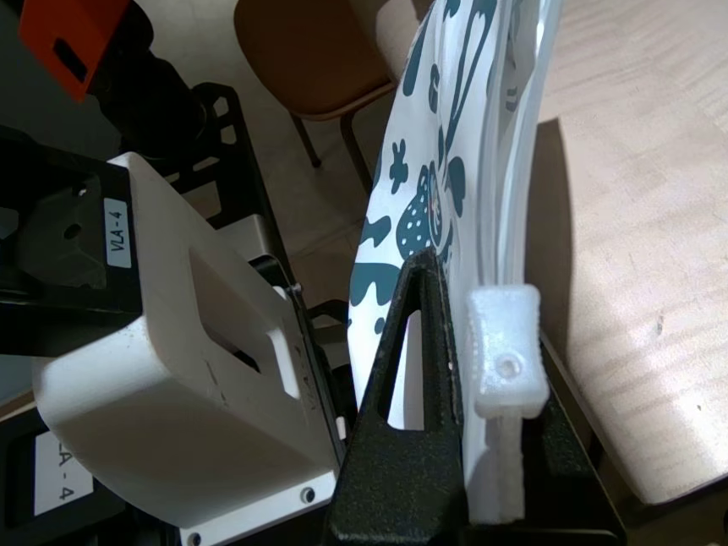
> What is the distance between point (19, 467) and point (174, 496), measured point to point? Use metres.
about 0.194 m
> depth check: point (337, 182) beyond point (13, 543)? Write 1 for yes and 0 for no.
1
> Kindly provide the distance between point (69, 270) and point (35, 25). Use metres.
about 0.372 m
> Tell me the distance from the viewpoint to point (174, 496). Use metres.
about 0.352 m
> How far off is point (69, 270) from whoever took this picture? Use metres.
about 0.234 m
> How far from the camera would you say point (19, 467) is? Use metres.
about 0.457 m
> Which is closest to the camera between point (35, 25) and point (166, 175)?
point (35, 25)
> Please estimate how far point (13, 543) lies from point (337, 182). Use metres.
about 1.153 m
